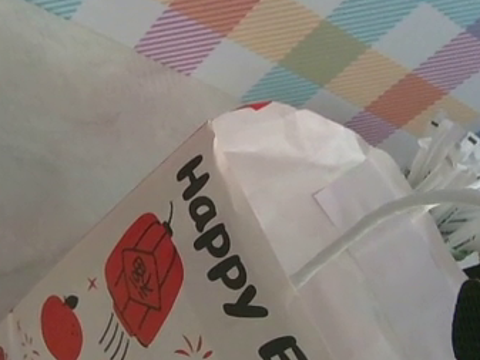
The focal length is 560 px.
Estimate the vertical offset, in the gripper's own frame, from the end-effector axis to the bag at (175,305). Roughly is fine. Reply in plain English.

The gripper should go 4 in down.

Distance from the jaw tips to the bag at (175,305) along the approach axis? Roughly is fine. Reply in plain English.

Something like 4 in.

